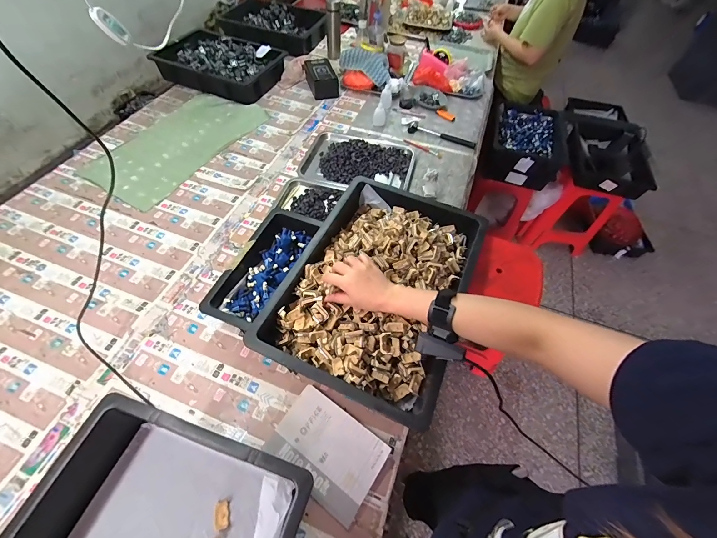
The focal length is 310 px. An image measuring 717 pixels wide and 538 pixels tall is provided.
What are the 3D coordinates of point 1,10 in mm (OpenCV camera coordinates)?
(-1843, -1334, 1587)

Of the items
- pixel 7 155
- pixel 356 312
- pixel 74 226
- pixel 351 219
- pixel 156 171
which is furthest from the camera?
pixel 7 155

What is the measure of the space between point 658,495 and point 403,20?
231.9 cm

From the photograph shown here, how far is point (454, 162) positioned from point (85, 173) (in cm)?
120.3

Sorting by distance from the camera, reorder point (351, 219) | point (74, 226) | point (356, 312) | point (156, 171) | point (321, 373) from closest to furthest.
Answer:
point (321, 373) → point (356, 312) → point (351, 219) → point (74, 226) → point (156, 171)

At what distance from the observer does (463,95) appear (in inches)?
53.23

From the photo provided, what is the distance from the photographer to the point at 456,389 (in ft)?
4.750

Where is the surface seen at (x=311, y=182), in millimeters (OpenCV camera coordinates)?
(-151, -276, 986)

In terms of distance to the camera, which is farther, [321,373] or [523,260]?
[523,260]

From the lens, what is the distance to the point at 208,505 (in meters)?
0.431

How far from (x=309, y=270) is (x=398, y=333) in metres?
0.202

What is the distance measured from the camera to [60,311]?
71.7cm

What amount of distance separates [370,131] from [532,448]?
1476mm

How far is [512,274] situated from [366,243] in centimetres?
79.0

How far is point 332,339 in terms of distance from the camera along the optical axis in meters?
0.518

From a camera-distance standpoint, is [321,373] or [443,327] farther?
[321,373]

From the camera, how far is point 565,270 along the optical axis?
6.039 feet

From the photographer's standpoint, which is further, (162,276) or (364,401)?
(162,276)

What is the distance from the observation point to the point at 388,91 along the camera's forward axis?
4.130ft

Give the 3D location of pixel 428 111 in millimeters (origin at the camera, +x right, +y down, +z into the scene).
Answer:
(292, -660, 1289)

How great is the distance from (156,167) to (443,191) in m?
0.954

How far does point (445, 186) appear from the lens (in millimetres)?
1025

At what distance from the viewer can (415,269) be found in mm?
574
